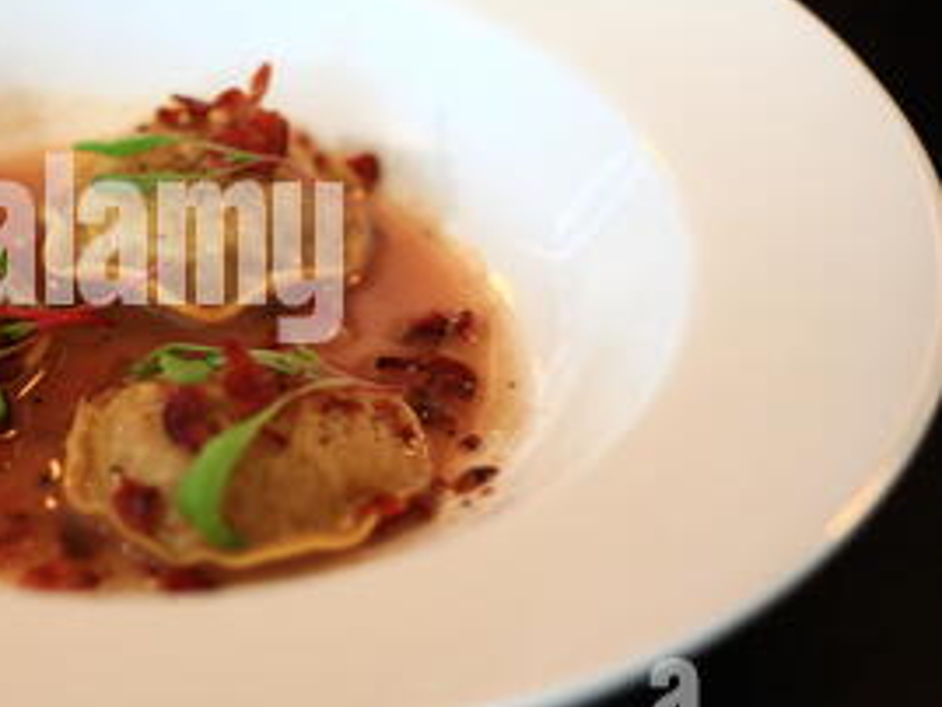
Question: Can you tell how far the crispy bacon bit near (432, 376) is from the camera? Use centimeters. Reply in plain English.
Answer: The camera is separated from the crispy bacon bit near (432, 376) by 42.1 cm.

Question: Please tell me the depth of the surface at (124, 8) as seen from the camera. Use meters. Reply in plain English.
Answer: The surface at (124, 8) has a depth from the camera of 0.480 m.

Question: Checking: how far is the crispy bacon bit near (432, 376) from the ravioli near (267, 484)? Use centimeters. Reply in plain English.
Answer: The distance of the crispy bacon bit near (432, 376) from the ravioli near (267, 484) is about 5.5 cm.

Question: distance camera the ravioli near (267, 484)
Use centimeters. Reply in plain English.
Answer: The ravioli near (267, 484) appears at a camera distance of 37.7 cm.

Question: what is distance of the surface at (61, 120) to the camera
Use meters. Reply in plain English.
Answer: From the viewpoint of this photo, the surface at (61, 120) is 0.483 m away.

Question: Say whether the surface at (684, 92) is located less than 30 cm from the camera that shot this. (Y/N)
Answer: N

